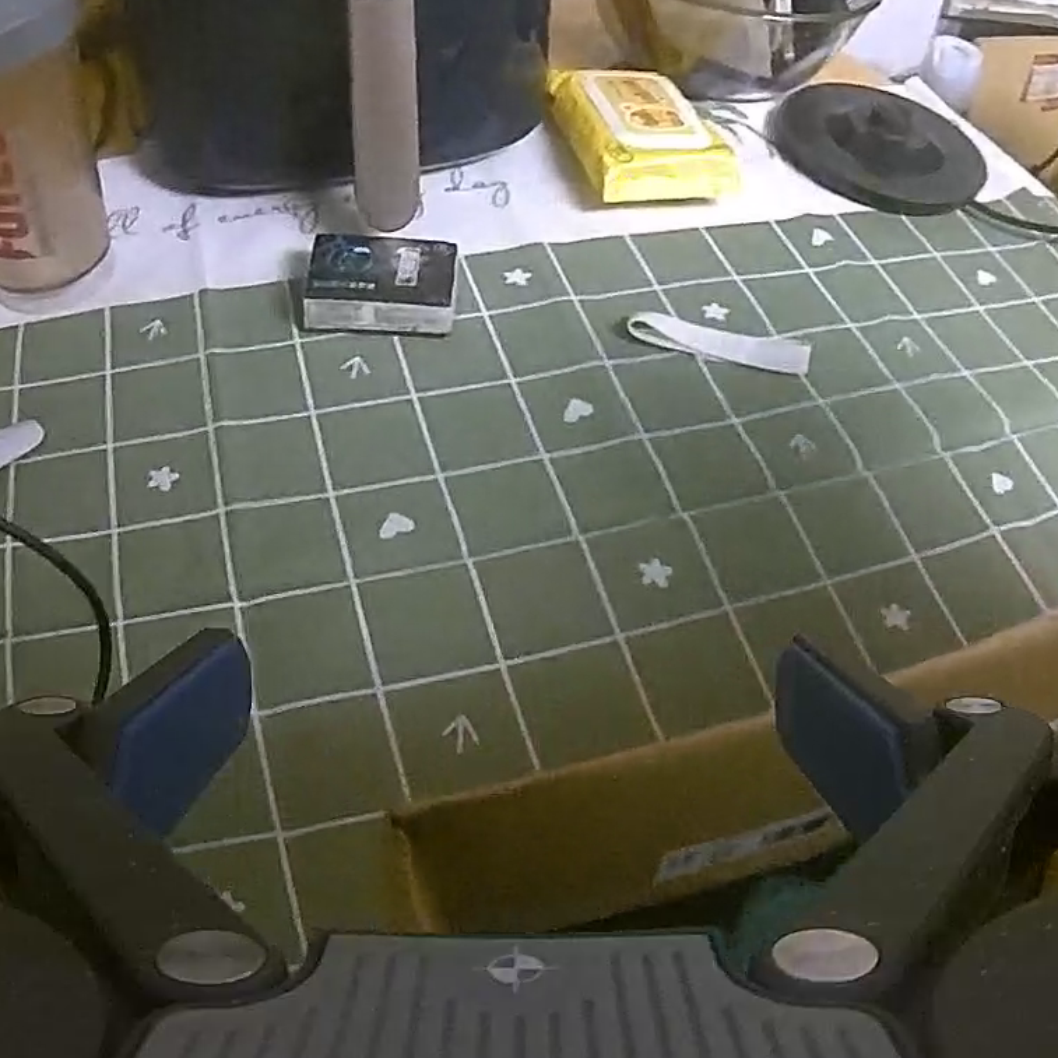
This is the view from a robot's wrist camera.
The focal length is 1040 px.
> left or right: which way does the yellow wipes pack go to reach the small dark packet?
Left
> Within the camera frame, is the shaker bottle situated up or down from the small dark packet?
Up
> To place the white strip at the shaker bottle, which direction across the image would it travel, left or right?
Left
